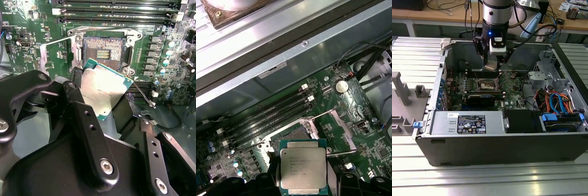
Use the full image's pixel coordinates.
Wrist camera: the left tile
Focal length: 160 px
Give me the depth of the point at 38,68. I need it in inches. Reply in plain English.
The estimated depth of the point at 38,68 from the camera is 9.9 inches.
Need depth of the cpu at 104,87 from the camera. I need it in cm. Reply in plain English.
Measured from the camera, the cpu at 104,87 is 14.6 centimeters away.
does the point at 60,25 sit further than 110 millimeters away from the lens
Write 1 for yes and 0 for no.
1
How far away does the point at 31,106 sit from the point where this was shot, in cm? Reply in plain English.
In this image, the depth of the point at 31,106 is roughly 10.3 centimeters.
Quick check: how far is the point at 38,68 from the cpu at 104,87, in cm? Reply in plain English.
The real-world distance between the point at 38,68 and the cpu at 104,87 is approximately 15.0 centimeters.
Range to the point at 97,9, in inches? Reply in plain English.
The point at 97,9 is at a depth of 7.9 inches.
